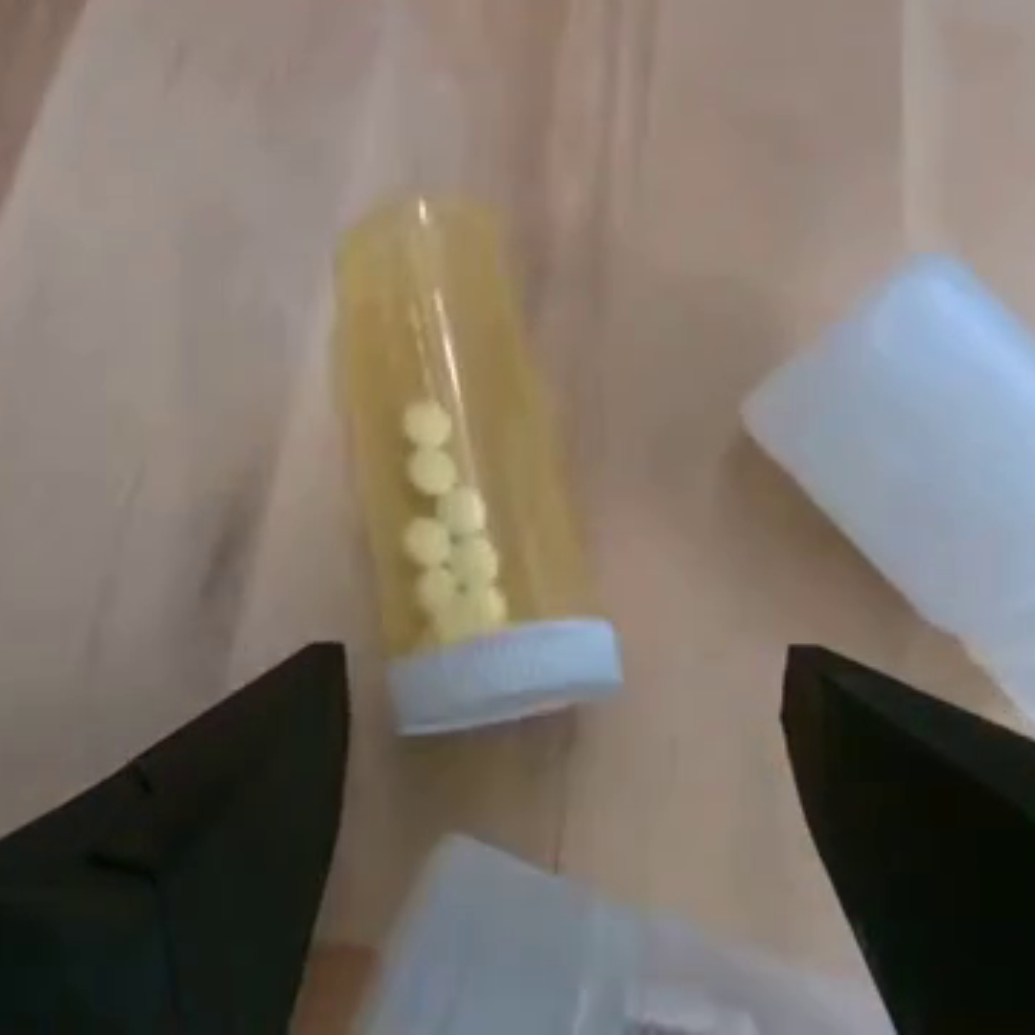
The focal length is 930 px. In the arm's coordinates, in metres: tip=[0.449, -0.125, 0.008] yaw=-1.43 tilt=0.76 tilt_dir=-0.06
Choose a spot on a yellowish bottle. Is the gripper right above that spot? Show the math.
Yellowish bottle: at (452, 493)
Where the gripper would land: (578, 674)
Error right in the image: about -0.015 m
Error up in the image: about 0.020 m
Image right, in the arm's axes = (cos(yaw), sin(yaw)) = (cos(-1.43), sin(-1.43)) = (0.140, -0.990)
Image up, in the arm's axes = (-sin(yaw), cos(yaw)) = (0.990, 0.140)
Move = error right * image right + error up * image up = -0.015 * (0.140, -0.990) + 0.020 * (0.990, 0.140) = (0.018, 0.018) m
Target = tip + move = (0.449, -0.125) + (0.018, 0.018) = (0.467, -0.107) m
Length of the move = sqrt(0.018^2 + 0.018^2) = 0.025 m
Lined up (within 0.02 m)? 0.025 >= 0.02, so no
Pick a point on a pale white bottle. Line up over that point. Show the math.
Pale white bottle: at (1007, 495)
Where the gripper would land: (578, 674)
Error right in the image: about 0.046 m
Error up in the image: about 0.019 m
Image right, in the arm's axes = (cos(yaw), sin(yaw)) = (cos(-1.43), sin(-1.43)) = (0.140, -0.990)
Image up, in the arm's axes = (-sin(yaw), cos(yaw)) = (0.990, 0.140)
Move = error right * image right + error up * image up = 0.046 * (0.140, -0.990) + 0.019 * (0.990, 0.140) = (0.025, -0.043) m
Target = tip + move = (0.449, -0.125) + (0.025, -0.043) = (0.474, -0.168) m
Length of the move = sqrt(0.025^2 + (-0.043)^2) = 0.050 m
Lined up before moving (within 0.02 m)? 0.050 >= 0.02, so no
